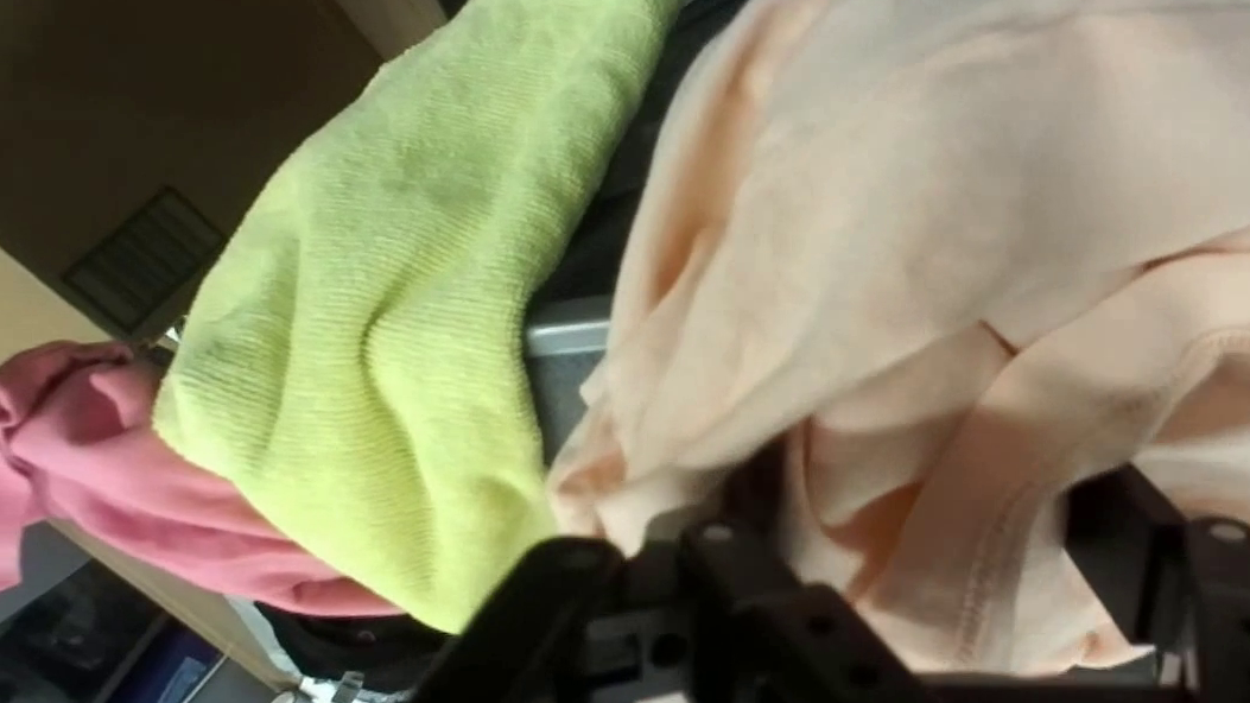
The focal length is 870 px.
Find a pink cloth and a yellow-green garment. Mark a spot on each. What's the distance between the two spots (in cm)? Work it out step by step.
Pink cloth: at (86, 472), depth ≈ 26.8 cm
Yellow-green garment: at (344, 397), depth ≈ 22.9 cm
Gap across the image ≈ 10.1 cm
Depth gap = 26.8 - 22.9 = 3.9 cm
Distance = √(gap across the image² + depth gap²) = √(10.1² + 3.9²) = 10.8 cm
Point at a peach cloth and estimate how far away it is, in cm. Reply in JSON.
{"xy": [1041, 248], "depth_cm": 12.5}
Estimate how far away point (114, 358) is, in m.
0.28
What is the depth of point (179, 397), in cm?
23.2
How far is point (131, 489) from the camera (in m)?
0.27
